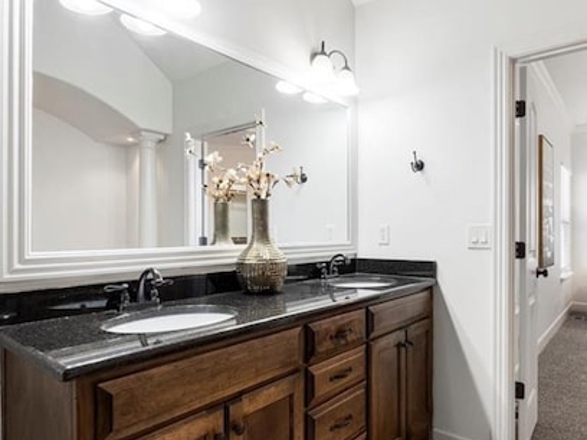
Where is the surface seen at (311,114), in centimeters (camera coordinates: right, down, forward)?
(11, -59, 234)

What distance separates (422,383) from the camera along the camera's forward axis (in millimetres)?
2073

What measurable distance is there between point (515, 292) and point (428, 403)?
2.48 ft

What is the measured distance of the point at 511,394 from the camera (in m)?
1.93

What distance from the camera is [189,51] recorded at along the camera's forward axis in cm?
177

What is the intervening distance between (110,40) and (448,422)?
235 cm

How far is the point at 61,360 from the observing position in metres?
0.92

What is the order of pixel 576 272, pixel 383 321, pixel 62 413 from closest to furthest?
1. pixel 62 413
2. pixel 383 321
3. pixel 576 272

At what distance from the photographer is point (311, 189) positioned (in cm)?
232

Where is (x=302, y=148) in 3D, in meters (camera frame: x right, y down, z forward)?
(0.06, -0.39, 2.30)

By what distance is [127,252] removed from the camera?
156 cm

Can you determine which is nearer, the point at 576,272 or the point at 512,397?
the point at 512,397

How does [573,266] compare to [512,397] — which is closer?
[512,397]

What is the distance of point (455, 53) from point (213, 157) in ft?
4.51

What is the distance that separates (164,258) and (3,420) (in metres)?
0.68

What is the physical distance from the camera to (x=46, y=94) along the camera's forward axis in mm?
1402

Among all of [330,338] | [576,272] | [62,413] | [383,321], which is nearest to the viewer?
[62,413]

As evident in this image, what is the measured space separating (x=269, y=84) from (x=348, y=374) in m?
1.44

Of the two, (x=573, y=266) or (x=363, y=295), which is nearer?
(x=363, y=295)

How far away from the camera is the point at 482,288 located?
2.00 meters

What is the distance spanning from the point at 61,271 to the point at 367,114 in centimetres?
183

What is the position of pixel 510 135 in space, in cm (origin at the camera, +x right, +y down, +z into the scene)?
(106, -41, 193)

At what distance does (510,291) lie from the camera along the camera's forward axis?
1920 mm
